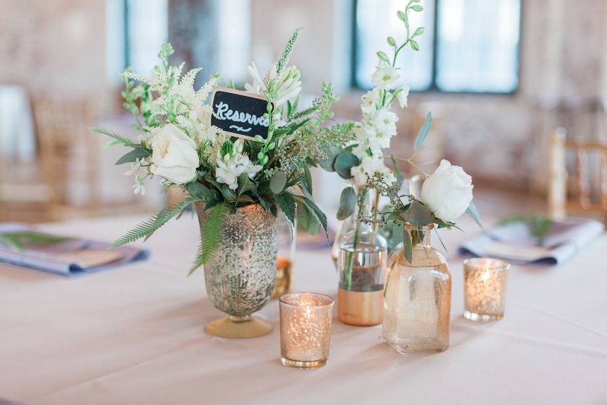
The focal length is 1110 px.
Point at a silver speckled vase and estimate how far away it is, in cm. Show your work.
Position in the image: (242, 270)
Endpoints: (235, 337), (247, 205)
Size in the image = sqrt((247 - 235)^2 + (337 - 205)^2) = 133 px
Real size ≈ 13.1 cm
Depth = focal length * real size / size in the image = 1110 * 13.1 / 133 = 109.3 cm
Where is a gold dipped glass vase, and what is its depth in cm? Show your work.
Position in the image: (417, 298)
Endpoints: (414, 352), (419, 227)
Size in the image = sqrt((419 - 414)^2 + (352 - 227)^2) = 125 px
Real size ≈ 11.9 cm
Depth = focal length * real size / size in the image = 1110 * 11.9 / 125 = 105.7 cm
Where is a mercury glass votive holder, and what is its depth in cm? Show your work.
Position in the image: (305, 329)
Endpoints: (303, 367), (307, 292)
Size in the image = sqrt((307 - 303)^2 + (367 - 292)^2) = 75 px
Real size ≈ 6.8 cm
Depth = focal length * real size / size in the image = 1110 * 6.8 / 75 = 100.6 cm
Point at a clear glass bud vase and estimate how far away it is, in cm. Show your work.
Position in the image: (361, 273)
Endpoints: (359, 325), (363, 192)
Size in the image = sqrt((363 - 359)^2 + (325 - 192)^2) = 133 px
Real size ≈ 13.8 cm
Depth = focal length * real size / size in the image = 1110 * 13.8 / 133 = 115.2 cm
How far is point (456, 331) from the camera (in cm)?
113.1
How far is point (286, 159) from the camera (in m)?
1.05
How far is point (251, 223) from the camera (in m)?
1.08
